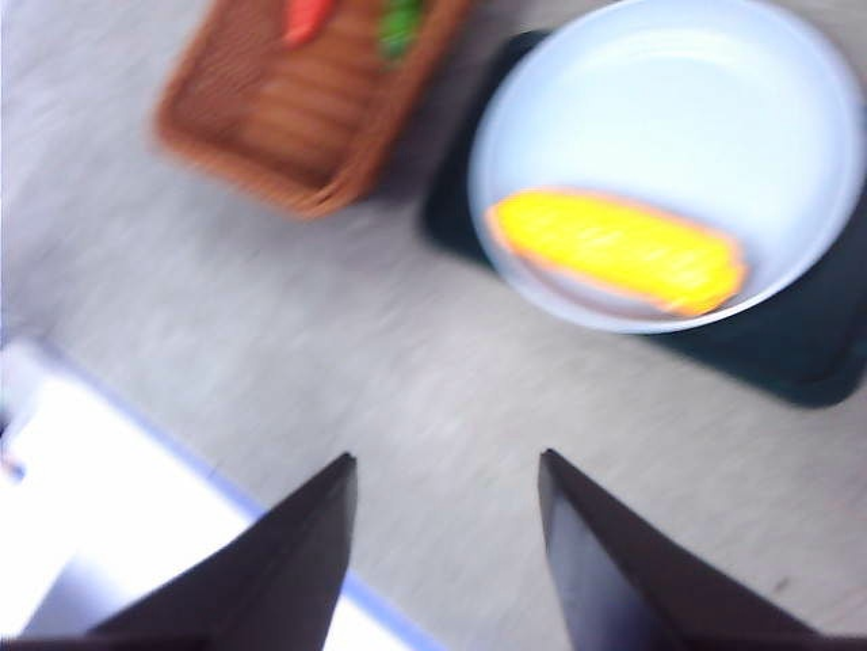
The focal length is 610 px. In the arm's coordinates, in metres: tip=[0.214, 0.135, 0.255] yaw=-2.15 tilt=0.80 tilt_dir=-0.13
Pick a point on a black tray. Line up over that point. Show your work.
Black tray: pixel (799, 345)
Where the gripper would land: (619, 512)
Error right in the picture ≈ 0.096 m
Error up in the picture ≈ 0.080 m
Picture right, in the arm's axes = (cos(yaw), sin(yaw)) = (cos(-2.15), sin(-2.15)) = (-0.547, -0.837)
Picture up, in the arm's axes = (-sin(yaw), cos(yaw)) = (0.837, -0.547)
Move = error right · picture right + error up · picture up = 0.096 · (-0.547, -0.837) + 0.080 · (0.837, -0.547) = (0.014, -0.124) m
Target = tip + move = (0.214, 0.135) + (0.014, -0.124) = (0.228, 0.011) m
Length of the move = √(0.014² + (-0.124)²) = 0.125 m
Lined up before the move (within 0.02 m)? 0.125 ≥ 0.02, so no
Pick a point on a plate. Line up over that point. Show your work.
Plate: pixel (714, 111)
Where the gripper would land: (619, 512)
Error right in the picture ≈ 0.073 m
Error up in the picture ≈ 0.217 m
Picture right, in the arm's axes = (cos(yaw), sin(yaw)) = (cos(-2.15), sin(-2.15)) = (-0.547, -0.837)
Picture up, in the arm's axes = (-sin(yaw), cos(yaw)) = (0.837, -0.547)
Move = error right · picture right + error up · picture up = 0.073 · (-0.547, -0.837) + 0.217 · (0.837, -0.547) = (0.142, -0.180) m
Target = tip + move = (0.214, 0.135) + (0.142, -0.180) = (0.356, -0.045) m
Length of the move = √(0.142² + (-0.180)²) = 0.229 m
Lined up before the move (within 0.02 m)? 0.229 ≥ 0.02, so no
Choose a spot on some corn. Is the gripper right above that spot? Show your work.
Corn: pixel (640, 251)
Where the gripper would land: (619, 512)
Error right in the picture ≈ 0.029 m
Error up in the picture ≈ 0.123 m
Picture right, in the arm's axes = (cos(yaw), sin(yaw)) = (cos(-2.15), sin(-2.15)) = (-0.547, -0.837)
Picture up, in the arm's axes = (-sin(yaw), cos(yaw)) = (0.837, -0.547)
Move = error right · picture right + error up · picture up = 0.029 · (-0.547, -0.837) + 0.123 · (0.837, -0.547) = (0.087, -0.092) m
Target = tip + move = (0.214, 0.135) + (0.087, -0.092) = (0.301, 0.043) m
Length of the move = √(0.087² + (-0.092)²) = 0.127 m
Lined up (within 0.02 m)? 0.127 ≥ 0.02, so no
